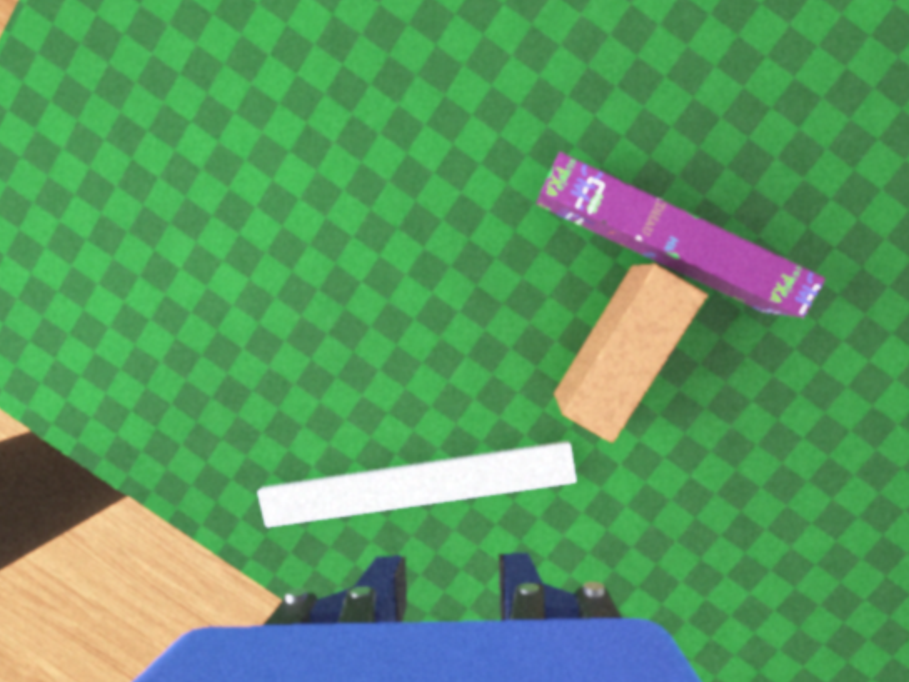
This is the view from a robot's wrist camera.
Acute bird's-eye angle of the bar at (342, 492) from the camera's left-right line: 10 degrees
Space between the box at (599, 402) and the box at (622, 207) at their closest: 0.7 cm
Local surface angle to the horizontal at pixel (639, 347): 0 degrees
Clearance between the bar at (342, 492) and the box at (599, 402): 1.8 cm
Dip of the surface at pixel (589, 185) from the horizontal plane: 0 degrees
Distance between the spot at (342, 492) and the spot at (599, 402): 14.2 cm
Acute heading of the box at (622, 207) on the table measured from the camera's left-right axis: 25 degrees
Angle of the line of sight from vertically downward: 8 degrees
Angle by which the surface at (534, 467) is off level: 0 degrees
